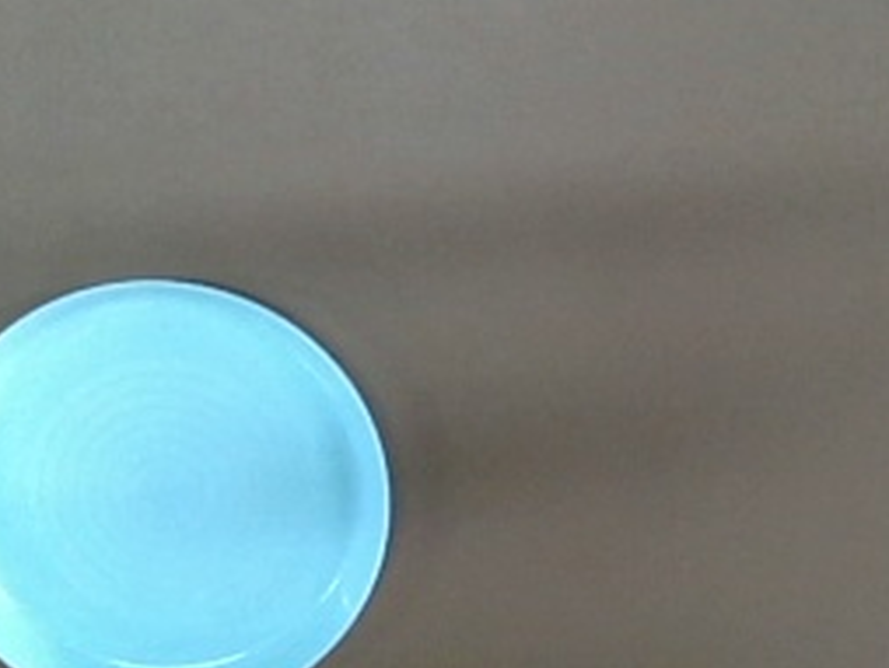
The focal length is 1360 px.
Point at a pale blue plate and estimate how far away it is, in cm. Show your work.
Pixel: (159, 463)
Opposite edges: (0, 657), (314, 343)
Span in the image = √((314 - 0)² + (657 - 343)²) = 444 px
Real span ≈ 18.5 cm
Depth = focal length × real span / span in the image = 1360 × 18.5 / 444 = 56.7 cm
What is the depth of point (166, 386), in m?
0.55
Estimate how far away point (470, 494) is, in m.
0.57
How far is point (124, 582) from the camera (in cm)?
56.6
